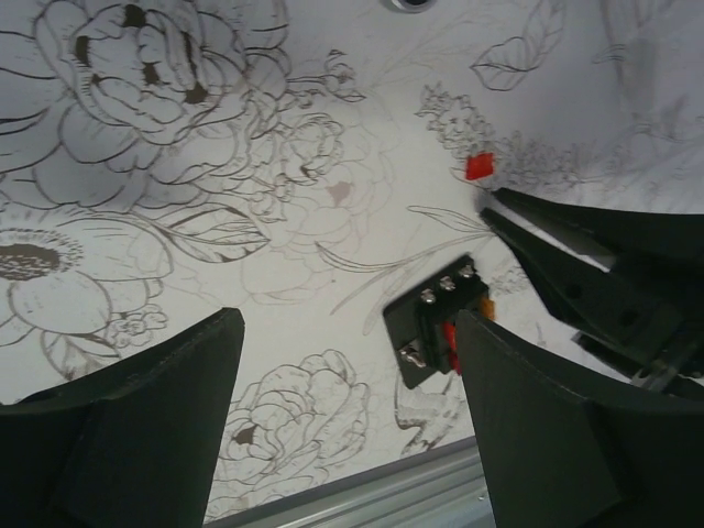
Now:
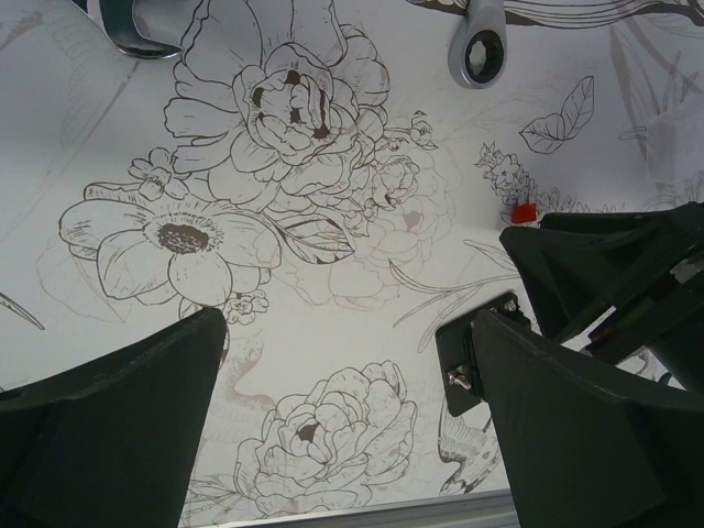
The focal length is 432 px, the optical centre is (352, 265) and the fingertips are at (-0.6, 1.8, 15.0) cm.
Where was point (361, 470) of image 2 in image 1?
[313, 455]
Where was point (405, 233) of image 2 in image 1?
[333, 210]
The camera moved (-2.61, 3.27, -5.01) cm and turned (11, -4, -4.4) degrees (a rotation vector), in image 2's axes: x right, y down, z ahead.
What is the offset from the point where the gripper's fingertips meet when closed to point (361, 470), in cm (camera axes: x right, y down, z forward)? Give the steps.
Match in image 1: (313, 455)
Lens distortion: small
Without the rotation = (313, 455) rotated by (-11, 4, 4.4) degrees = (321, 560)
Disparity in y = 560 - 470 = 90 px
Pixels from centre = 560 - 265 = 295 px
Depth = (focal length × move down - pixels from centre × move ahead) / disparity = (432 × 3.27 - 295 × (-5.01)) / 90 = (1412.64 - (-1477.95)) / 90 = 2890.59 / 90 = 32.1 cm
Right of the camera = (x - centre x) × depth / focal length = (361 - 352) × 32.1 / 432 = 0.7 cm
Down from the camera = (y - centre y) × depth / focal length = (470 - 265) × 32.1 / 432 = 15.2 cm
Offset = (right, down, depth) - fingertips = (0.7, 15.2, 32.1) - (-0.6, 1.8, 15.0) = (1.3, 13.4, 17.1) cm
Between the fingers? no
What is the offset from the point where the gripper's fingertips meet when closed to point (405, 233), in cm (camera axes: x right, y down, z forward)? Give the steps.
Match in image 1: (333, 210)
Lens distortion: small
Without the rotation = (333, 210) rotated by (-11, 4, 4.4) degrees = (364, 293)
Disparity in y = 293 - 233 = 60 px
Pixels from centre = 293 - 265 = 28 px
Depth = (focal length × move down - pixels from centre × move ahead) / disparity = (432 × 3.27 - 28 × (-5.01)) / 60 = (1412.64 - (-140.28)) / 60 = 1552.92 / 60 = 25.9 cm
Right of the camera = (x - centre x) × depth / focal length = (405 - 352) × 25.9 / 432 = 3.2 cm
Down from the camera = (y - centre y) × depth / focal length = (233 - 265) × 25.9 / 432 = -1.9 cm
Offset = (right, down, depth) - fingertips = (3.2, -1.9, 25.9) - (-0.6, 1.8, 15.0) = (3.8, -3.7, 10.9) cm
Between the fingers? no
